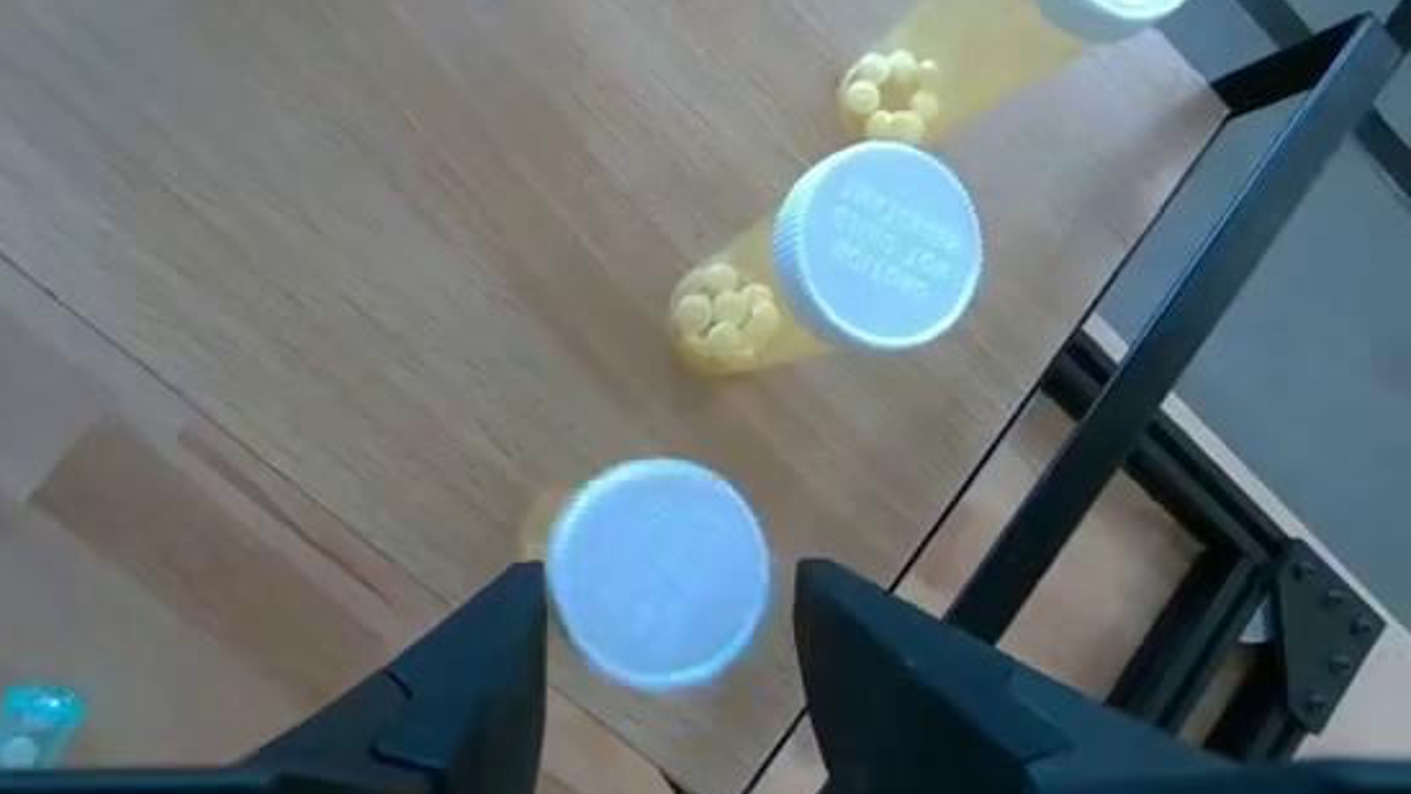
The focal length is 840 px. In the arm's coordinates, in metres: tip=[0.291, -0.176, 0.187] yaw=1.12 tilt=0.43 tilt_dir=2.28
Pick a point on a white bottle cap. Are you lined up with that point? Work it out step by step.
White bottle cap: at (875, 245)
Spot straight below the gripper: (687, 591)
Gap right in the picture: about 0.021 m
Gap up in the picture: about 0.044 m
Picture right, in the arm's axes = (cos(yaw), sin(yaw)) = (cos(1.12), sin(1.12)) = (0.436, 0.900)
Picture up, in the arm's axes = (-sin(yaw), cos(yaw)) = (-0.900, 0.436)
Move = gap right * picture right + gap up * picture up = 0.021 * (0.436, 0.900) + 0.044 * (-0.900, 0.436) = (-0.030, 0.038) m
Target = tip + move = (0.291, -0.176) + (-0.030, 0.038) = (0.261, -0.138) m
Distance to move = sqrt((-0.030)^2 + 0.038^2) = 0.048 m
Lined up (within 0.02 m)? 0.048 >= 0.02, so no
